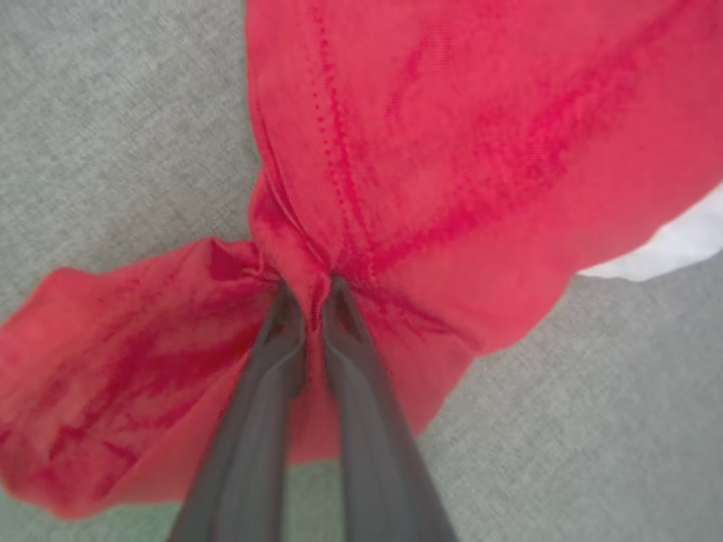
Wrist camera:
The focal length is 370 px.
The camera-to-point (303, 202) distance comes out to 9.4 cm.
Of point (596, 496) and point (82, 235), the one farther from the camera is point (596, 496).
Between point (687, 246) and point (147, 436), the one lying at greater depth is point (687, 246).
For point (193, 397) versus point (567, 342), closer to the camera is point (193, 397).
